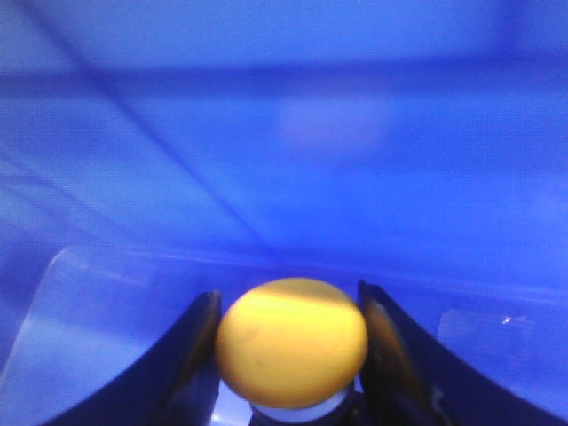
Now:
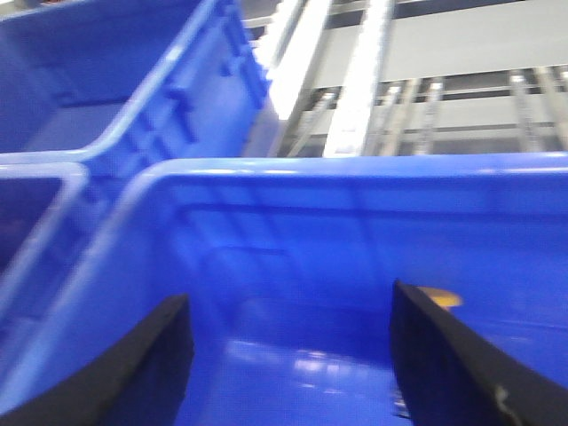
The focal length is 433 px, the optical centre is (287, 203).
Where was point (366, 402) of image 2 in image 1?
out of view
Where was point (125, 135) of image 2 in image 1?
out of view
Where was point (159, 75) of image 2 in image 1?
out of view
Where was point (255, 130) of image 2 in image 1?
out of view
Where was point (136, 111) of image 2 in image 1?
out of view
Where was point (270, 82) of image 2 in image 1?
out of view
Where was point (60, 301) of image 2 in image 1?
out of view
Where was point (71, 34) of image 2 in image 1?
out of view
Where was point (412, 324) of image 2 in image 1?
on the gripper
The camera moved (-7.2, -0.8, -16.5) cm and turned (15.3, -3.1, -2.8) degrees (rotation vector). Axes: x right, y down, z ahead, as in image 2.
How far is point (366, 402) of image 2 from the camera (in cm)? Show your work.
Match in image 1: out of view, so can't triangulate
Depth by eye ~ 29.0 cm
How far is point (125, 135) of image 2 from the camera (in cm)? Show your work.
Match in image 1: out of view, so can't triangulate
Depth by eye ~ 32.6 cm
